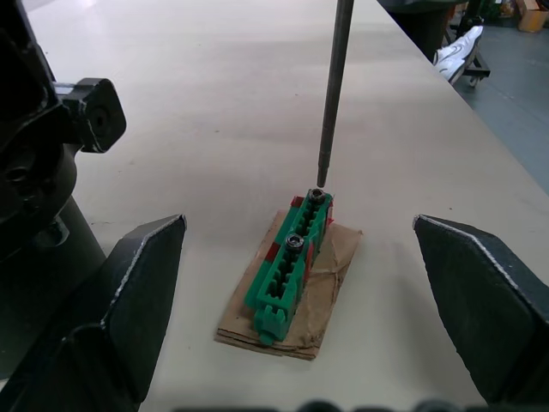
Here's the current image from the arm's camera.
Q: Need to know the nearer one: the spot at pixel x=141, y=208 or the spot at pixel x=521, y=274. Format: JSON
A: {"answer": "spot at pixel x=521, y=274"}
Q: Pick the nearer of the spot at pixel x=301, y=241 and the spot at pixel x=18, y=275. Format: JSON
A: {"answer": "spot at pixel x=18, y=275"}
Q: How much farther than the spot at pixel x=117, y=264 is the spot at pixel x=404, y=149 from the camera? (Unit: cm) Format: JSON
A: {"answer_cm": 8.5}
